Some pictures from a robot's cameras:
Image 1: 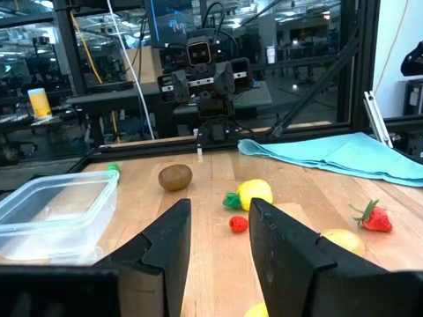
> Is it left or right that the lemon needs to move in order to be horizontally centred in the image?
Left.
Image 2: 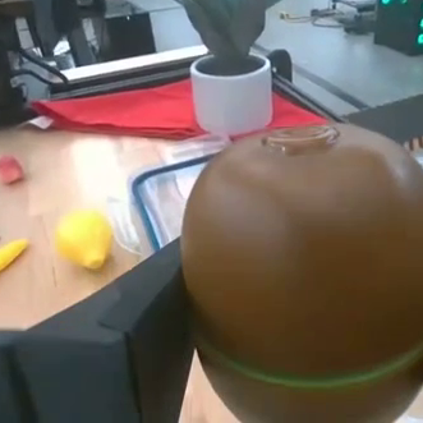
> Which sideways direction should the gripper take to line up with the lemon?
Left.
